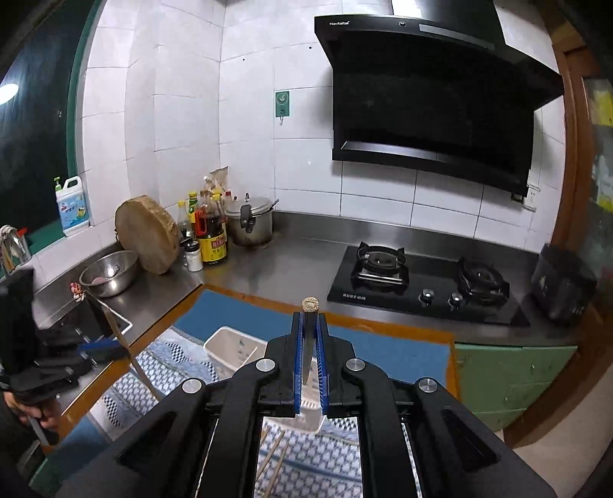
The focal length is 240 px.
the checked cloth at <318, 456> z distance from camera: 28 centimeters
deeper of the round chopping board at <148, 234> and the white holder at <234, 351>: the round chopping board
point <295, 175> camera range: 105 centimeters
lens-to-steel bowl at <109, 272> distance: 74 centimeters
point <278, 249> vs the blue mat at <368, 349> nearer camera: the blue mat at <368, 349>
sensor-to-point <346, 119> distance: 79 centimeters
